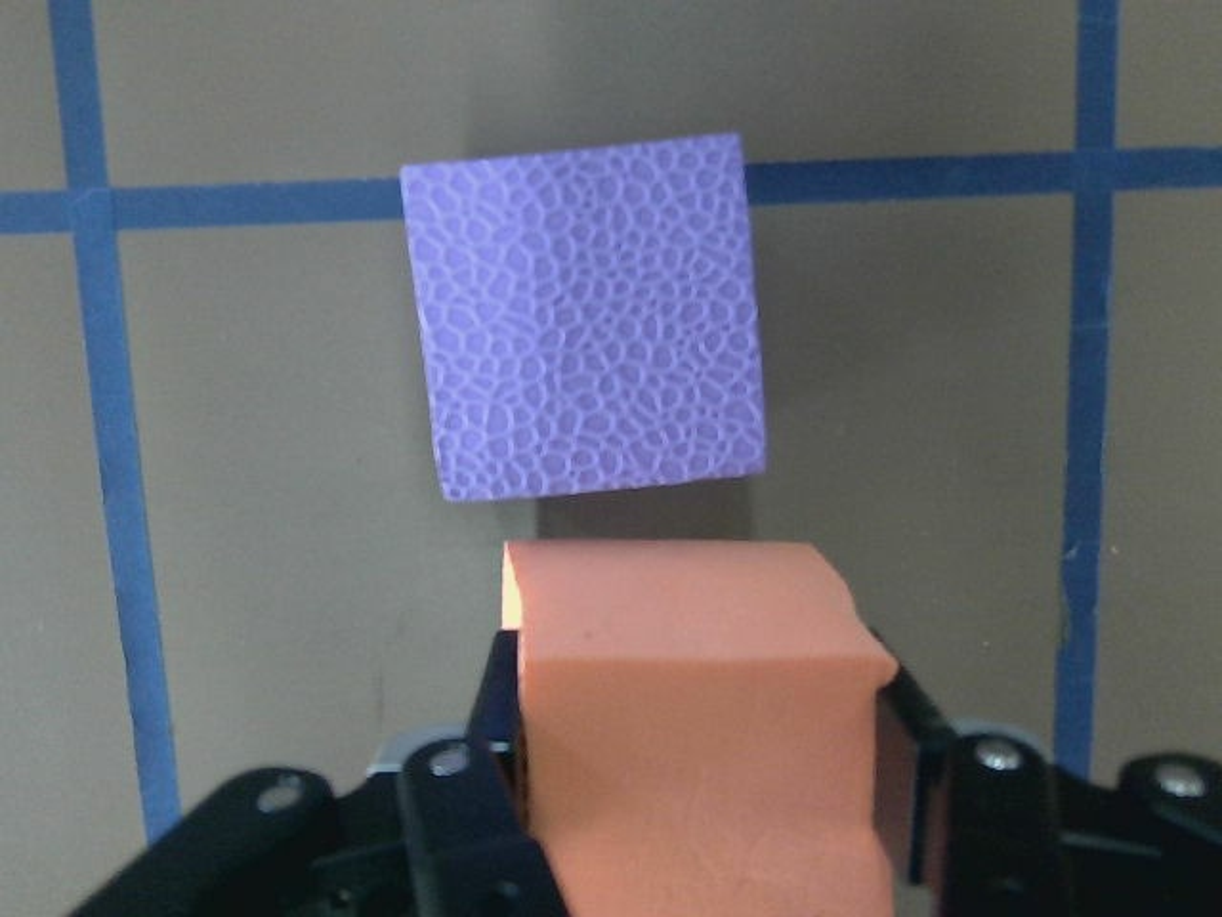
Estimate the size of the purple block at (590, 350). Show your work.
True size: about 5.8 cm
Endpoints: (570, 151), (604, 490)
Size in the image = sqrt((604 - 570)^2 + (490 - 151)^2) = 341 px
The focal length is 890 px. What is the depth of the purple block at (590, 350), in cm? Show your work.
Depth = focal length * true size / size in the image = 890 * 5.8 / 341 = 15.1 cm
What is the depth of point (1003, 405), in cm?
22.2
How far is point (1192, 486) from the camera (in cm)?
22.7
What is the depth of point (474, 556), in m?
0.224
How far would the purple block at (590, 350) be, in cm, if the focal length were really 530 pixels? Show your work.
Depth = focal length * true size / size in the image = 530 * 5.8 / 341 = 9.0 cm
